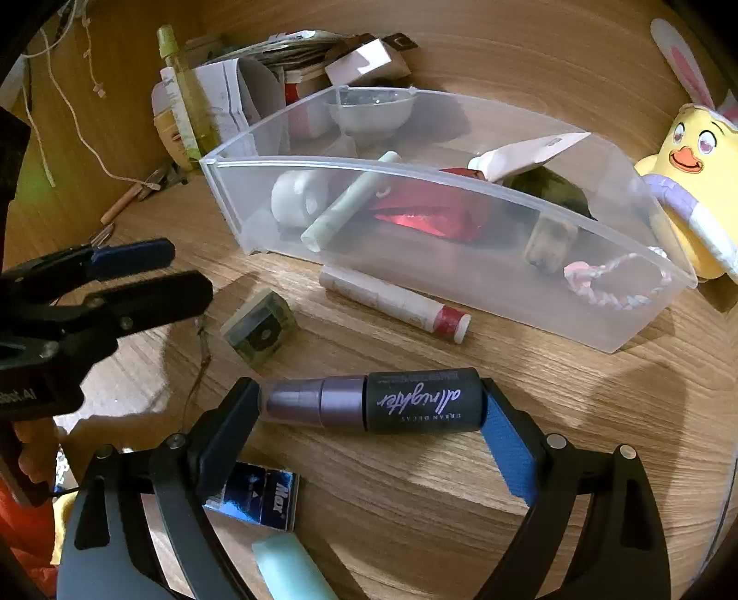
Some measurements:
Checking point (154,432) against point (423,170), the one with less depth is point (423,170).
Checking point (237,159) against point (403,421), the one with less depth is point (403,421).
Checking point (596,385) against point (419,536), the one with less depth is point (419,536).
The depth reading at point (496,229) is 99 mm.
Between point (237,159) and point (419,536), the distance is 191 mm.
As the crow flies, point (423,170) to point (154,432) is 186 mm.
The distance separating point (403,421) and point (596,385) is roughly 111 mm.
